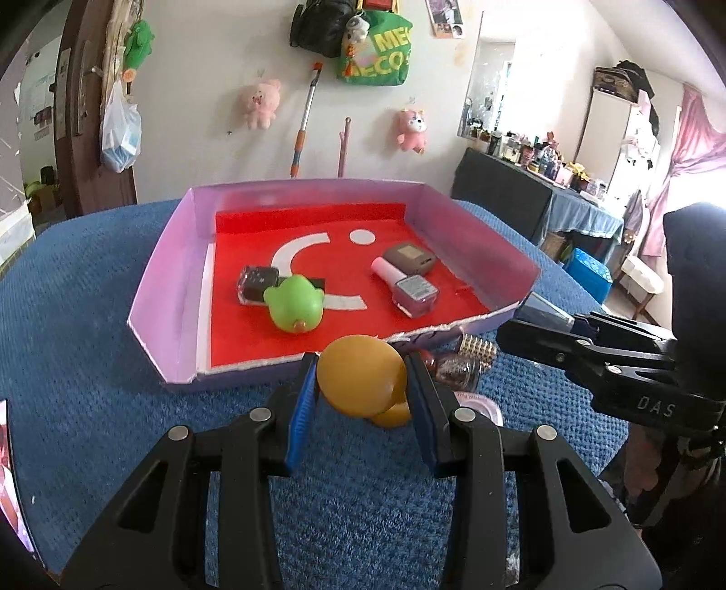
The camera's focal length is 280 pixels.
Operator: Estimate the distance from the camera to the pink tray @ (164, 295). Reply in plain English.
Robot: It's about 6.7 in away.
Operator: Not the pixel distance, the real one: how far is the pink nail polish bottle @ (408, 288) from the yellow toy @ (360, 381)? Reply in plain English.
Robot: Estimated: 6.1 in.
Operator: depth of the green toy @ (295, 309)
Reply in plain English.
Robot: Somewhere near 7.7 in.
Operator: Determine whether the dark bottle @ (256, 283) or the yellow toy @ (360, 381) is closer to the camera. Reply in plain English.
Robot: The yellow toy is closest.
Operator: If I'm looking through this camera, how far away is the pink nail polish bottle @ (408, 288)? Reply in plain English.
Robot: The camera is 9.8 in from the pink nail polish bottle @ (408, 288).
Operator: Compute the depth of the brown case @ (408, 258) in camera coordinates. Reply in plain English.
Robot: Depth: 11.4 in.
